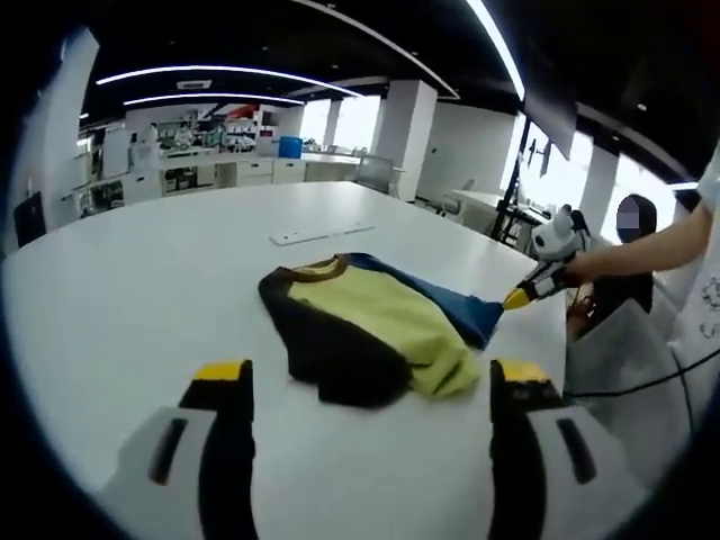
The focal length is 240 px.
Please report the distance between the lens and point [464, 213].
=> 262.0 cm, roughly.
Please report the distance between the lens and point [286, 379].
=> 21.5 cm, roughly.
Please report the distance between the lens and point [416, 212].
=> 95.7 cm, roughly.
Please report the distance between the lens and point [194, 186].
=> 350.7 cm, roughly.
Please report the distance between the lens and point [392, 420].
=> 19.6 cm, roughly.
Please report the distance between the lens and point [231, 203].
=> 67.9 cm, roughly.
